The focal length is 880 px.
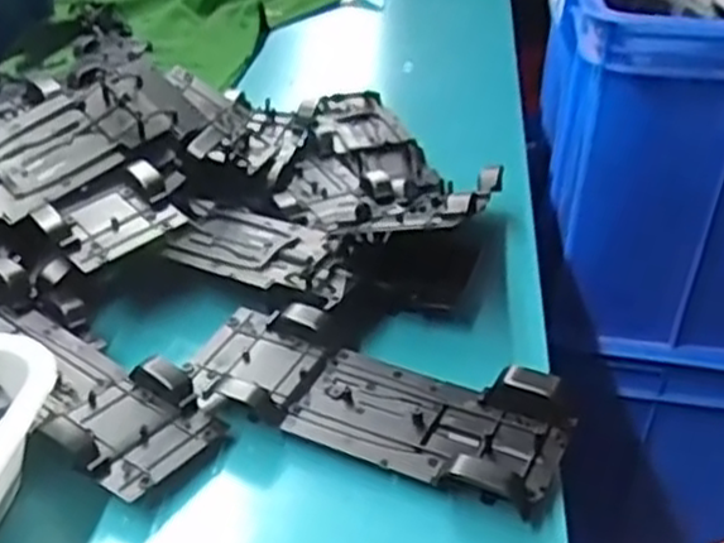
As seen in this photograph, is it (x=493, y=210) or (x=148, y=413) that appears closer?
(x=148, y=413)

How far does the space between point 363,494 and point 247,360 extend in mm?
101

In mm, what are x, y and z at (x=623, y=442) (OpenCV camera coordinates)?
(238, 157, 813)

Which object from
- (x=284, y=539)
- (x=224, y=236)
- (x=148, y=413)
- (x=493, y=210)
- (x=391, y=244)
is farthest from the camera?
(x=493, y=210)

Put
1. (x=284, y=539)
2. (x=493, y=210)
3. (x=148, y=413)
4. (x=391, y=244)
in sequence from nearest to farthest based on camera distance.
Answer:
(x=284, y=539) < (x=148, y=413) < (x=391, y=244) < (x=493, y=210)

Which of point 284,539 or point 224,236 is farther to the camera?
point 224,236

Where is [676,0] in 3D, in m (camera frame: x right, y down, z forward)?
(0.280, -0.241, 0.827)

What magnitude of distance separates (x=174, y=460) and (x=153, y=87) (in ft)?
0.917

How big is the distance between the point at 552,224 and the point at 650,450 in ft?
0.742

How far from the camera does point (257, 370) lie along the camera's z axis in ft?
1.508

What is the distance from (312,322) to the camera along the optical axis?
468mm

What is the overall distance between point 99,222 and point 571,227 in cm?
44.4

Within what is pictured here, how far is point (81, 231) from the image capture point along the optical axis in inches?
19.89

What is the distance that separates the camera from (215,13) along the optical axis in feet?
3.352

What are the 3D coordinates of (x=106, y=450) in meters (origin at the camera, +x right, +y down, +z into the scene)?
(-0.120, 0.084, 0.399)

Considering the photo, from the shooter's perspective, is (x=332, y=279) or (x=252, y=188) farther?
(x=252, y=188)

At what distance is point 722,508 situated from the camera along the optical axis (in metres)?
0.830

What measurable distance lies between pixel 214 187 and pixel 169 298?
0.295 feet

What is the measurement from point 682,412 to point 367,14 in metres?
0.633

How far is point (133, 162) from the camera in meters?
0.535

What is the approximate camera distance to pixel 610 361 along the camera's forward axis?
771 millimetres

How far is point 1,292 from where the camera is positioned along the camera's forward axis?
18.93 inches

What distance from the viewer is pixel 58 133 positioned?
54.1 centimetres
